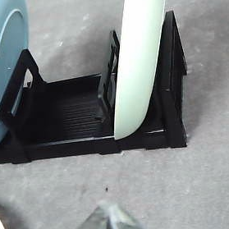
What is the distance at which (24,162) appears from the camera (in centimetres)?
41.9

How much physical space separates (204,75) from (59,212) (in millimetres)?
220

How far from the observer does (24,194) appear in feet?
1.277

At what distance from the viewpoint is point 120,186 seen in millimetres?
357

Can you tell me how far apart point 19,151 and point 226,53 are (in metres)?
0.261

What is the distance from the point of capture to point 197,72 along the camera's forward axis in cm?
43.1

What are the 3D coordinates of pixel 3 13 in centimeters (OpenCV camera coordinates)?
(-10.1, -9.2, 34.6)

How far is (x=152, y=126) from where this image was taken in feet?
1.189

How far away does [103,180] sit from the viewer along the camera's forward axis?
369 mm

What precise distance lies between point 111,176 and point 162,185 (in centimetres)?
5.5

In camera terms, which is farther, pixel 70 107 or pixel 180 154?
pixel 70 107

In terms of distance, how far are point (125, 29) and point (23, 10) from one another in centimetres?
19.3

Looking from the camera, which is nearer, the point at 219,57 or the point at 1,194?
the point at 1,194

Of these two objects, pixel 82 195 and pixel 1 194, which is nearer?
pixel 82 195

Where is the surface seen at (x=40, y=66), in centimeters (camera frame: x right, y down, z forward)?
(-10.9, -7.0, 54.9)

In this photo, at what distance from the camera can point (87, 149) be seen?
39.4 centimetres

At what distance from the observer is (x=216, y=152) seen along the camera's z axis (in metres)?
0.348

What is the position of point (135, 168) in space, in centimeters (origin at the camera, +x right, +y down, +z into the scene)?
(2.1, 5.4, 36.7)

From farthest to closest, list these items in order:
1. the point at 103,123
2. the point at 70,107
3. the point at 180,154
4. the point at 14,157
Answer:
1. the point at 70,107
2. the point at 14,157
3. the point at 103,123
4. the point at 180,154

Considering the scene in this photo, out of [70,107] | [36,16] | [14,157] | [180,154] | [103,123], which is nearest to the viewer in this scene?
[180,154]

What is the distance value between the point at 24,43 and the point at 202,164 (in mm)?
255

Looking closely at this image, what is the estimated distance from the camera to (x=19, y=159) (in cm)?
41.9
